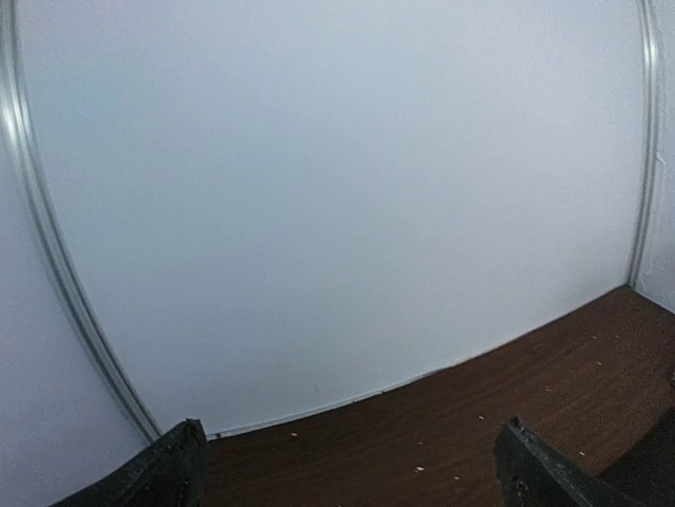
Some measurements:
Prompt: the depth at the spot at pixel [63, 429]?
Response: 28.1 centimeters

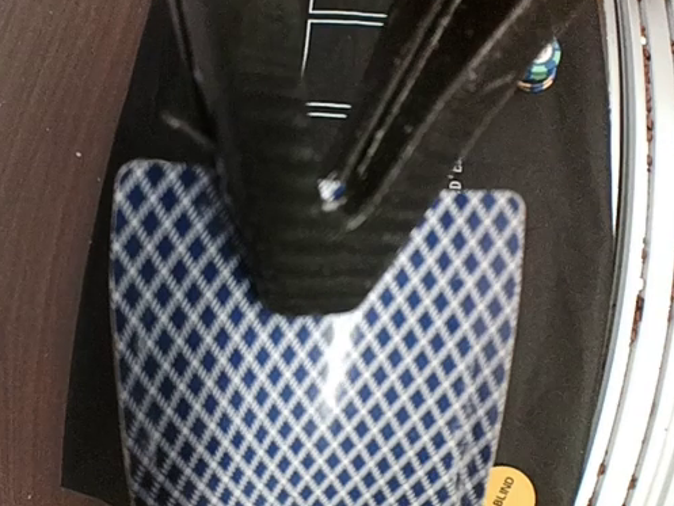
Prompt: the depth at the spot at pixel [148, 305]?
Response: 5.4 centimeters

